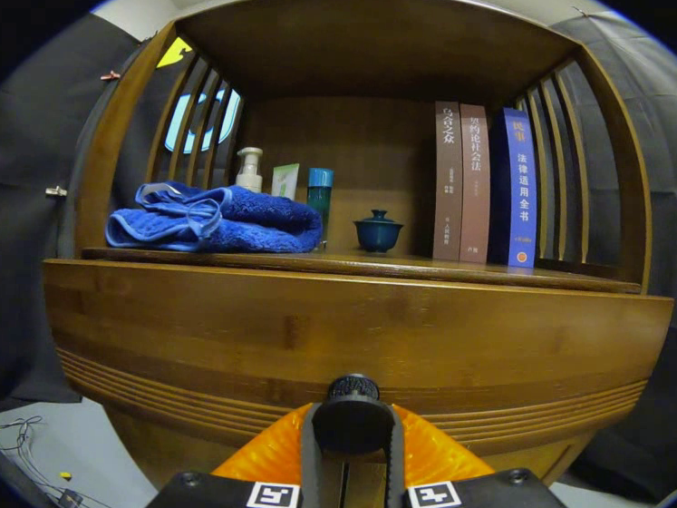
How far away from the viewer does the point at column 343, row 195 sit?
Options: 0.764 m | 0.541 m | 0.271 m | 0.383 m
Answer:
0.541 m
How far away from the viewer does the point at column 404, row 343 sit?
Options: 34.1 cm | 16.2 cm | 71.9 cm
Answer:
16.2 cm
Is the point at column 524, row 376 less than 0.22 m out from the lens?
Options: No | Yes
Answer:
Yes
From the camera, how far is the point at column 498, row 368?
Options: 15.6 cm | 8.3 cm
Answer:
15.6 cm
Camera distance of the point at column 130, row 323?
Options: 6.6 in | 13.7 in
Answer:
6.6 in
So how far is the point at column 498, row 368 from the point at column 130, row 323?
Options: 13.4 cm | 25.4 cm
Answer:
25.4 cm
